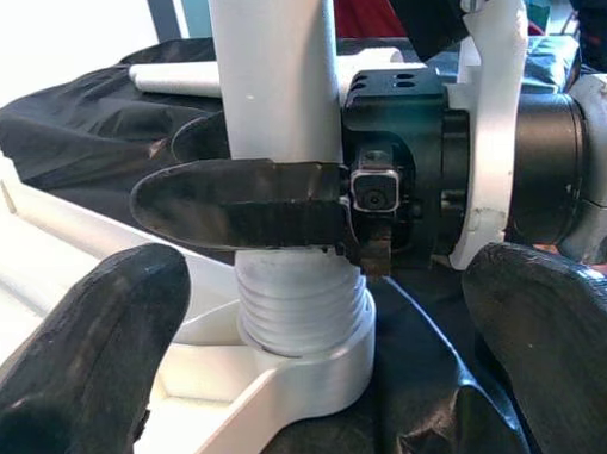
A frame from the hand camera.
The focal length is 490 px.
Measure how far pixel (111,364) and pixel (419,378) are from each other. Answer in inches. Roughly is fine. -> Roughly 6 in.
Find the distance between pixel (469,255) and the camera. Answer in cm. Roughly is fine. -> Depth: 14 cm.
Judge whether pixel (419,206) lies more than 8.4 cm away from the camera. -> Yes.
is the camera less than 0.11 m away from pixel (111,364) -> Yes.
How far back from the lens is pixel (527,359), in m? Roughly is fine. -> It's roughly 0.08 m from the lens.
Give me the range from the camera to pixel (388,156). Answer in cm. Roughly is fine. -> 13 cm, roughly.
